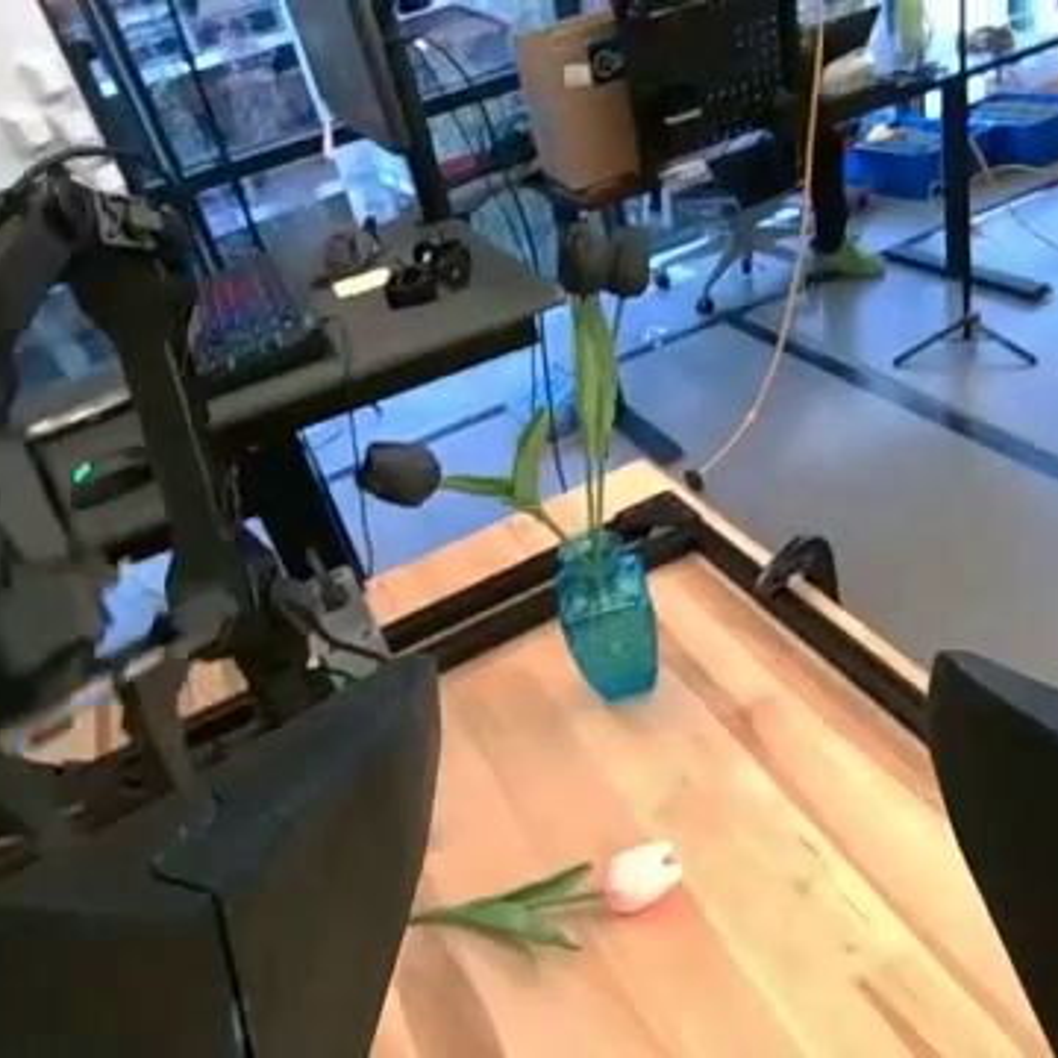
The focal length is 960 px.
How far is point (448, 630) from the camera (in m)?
0.827
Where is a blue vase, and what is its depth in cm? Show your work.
Position in the image: (609, 630)
Opposite edges: (561, 626), (650, 608)
Span in the image = sqrt((650 - 561)**2 + (626 - 608)**2) = 91 px
True span ~ 6.6 cm
Depth = focal length * true span / span in the image = 960 * 6.6 / 91 = 69.6 cm
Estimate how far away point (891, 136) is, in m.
4.041
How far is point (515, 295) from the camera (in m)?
1.148
